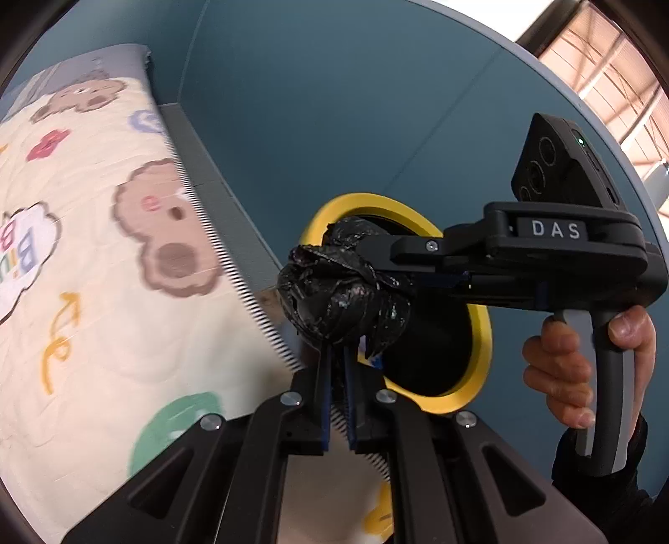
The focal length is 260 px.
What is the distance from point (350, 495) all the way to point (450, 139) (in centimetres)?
50.2

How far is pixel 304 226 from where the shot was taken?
707 millimetres

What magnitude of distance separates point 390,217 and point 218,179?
916 mm

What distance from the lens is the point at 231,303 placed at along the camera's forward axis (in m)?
0.193

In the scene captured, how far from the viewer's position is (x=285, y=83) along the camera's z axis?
1.744 feet

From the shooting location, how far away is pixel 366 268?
0.118 metres

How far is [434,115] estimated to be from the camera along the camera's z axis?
359 mm

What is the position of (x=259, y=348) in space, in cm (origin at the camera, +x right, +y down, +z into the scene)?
(-5.6, 4.8, 18.4)

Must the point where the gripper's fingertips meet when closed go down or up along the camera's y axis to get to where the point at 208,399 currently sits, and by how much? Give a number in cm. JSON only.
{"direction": "down", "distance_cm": 4.2}

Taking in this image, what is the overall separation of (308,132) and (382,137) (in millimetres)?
214

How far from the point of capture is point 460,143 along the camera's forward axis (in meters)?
0.356

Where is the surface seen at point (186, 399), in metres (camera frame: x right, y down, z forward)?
(-0.099, 0.076, 0.140)

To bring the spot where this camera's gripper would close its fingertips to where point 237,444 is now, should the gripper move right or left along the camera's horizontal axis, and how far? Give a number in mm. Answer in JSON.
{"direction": "left", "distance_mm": 28}

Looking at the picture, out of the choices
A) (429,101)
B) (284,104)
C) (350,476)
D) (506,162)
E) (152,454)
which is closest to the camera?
(152,454)

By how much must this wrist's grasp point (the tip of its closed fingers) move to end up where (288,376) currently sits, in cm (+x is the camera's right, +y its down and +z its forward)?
(-3.4, 3.4, 5.2)

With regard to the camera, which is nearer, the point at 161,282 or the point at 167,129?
the point at 161,282

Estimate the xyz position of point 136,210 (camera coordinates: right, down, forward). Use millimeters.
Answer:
(-189, -72, 186)

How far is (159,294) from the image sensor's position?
165 millimetres

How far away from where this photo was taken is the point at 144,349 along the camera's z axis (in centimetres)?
14.2

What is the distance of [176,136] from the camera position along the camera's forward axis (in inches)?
36.00

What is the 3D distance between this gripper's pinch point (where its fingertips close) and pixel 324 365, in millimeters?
32

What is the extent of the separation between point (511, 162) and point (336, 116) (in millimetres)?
381

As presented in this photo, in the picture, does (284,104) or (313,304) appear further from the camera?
(284,104)

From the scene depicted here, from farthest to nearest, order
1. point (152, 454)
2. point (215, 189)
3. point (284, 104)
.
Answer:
point (215, 189)
point (284, 104)
point (152, 454)

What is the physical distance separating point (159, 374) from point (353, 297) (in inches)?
5.60

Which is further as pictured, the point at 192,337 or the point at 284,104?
the point at 284,104
